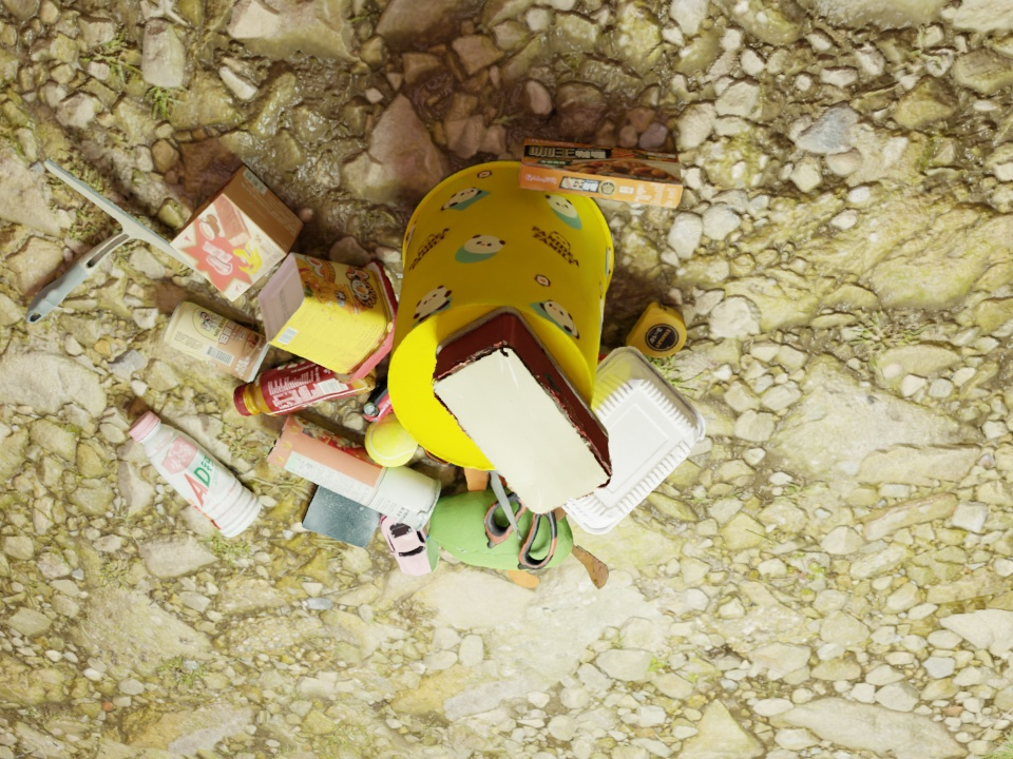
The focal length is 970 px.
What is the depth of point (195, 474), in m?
1.239
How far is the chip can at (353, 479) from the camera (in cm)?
122.2
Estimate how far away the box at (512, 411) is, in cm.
81.4
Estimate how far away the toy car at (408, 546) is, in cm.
129.7
